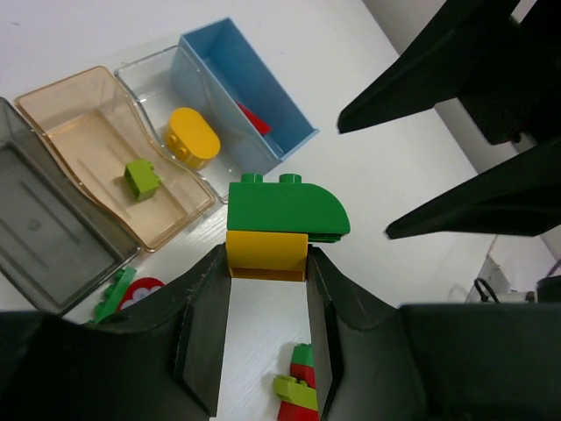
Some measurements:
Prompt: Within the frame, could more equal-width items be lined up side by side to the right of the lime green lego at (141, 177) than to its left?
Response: Yes.

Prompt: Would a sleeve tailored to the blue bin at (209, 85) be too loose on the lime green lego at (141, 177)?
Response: Yes.

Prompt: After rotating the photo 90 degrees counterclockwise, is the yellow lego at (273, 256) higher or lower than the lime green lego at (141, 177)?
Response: Higher.

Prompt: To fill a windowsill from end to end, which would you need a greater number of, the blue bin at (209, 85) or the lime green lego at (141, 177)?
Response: The lime green lego.

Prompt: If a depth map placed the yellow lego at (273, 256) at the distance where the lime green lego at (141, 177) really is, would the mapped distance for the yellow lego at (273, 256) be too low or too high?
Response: Too high.

